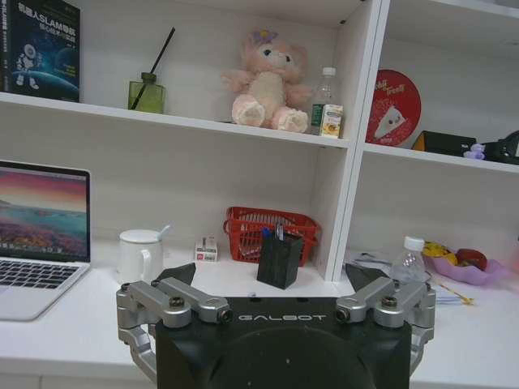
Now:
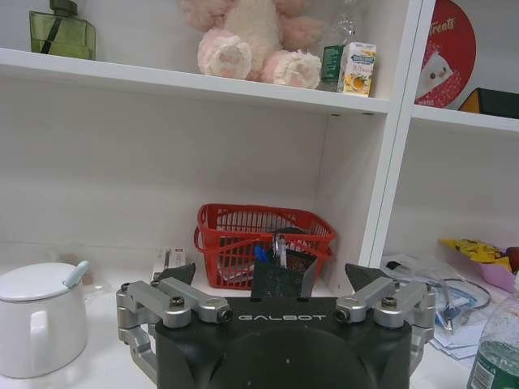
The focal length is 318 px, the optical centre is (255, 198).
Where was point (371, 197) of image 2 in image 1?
[338, 200]
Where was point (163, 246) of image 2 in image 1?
[201, 234]
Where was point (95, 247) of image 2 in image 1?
hidden
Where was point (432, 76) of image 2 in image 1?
[390, 122]
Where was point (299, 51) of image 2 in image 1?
[294, 109]
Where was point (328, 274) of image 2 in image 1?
[314, 254]
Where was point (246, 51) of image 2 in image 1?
[261, 110]
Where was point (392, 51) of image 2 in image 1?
[351, 110]
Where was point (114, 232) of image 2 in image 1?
[167, 224]
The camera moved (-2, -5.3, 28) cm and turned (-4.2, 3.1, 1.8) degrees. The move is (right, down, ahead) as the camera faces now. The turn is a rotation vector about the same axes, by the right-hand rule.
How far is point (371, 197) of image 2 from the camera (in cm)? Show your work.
In image 1: (338, 200)
Lens distortion: small
Corrected for the turn = (338, 200) rotated by (4.2, -3.1, -1.8) degrees = (320, 174)
Parallax in x = 320 − 371 = -51 px
Pixels from centre = 320 − 255 = 65 px
Depth = (focal length × move right − pixels from centre × move ahead) / parallax = (318 × (-2) − 65 × 28) / (-51) = (-636 − 1820) / (-51) = -2456 / (-51) = 48.2 cm
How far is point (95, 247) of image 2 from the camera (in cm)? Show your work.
In image 1: hidden, so can't triangulate
Depth ≈ 66.7 cm
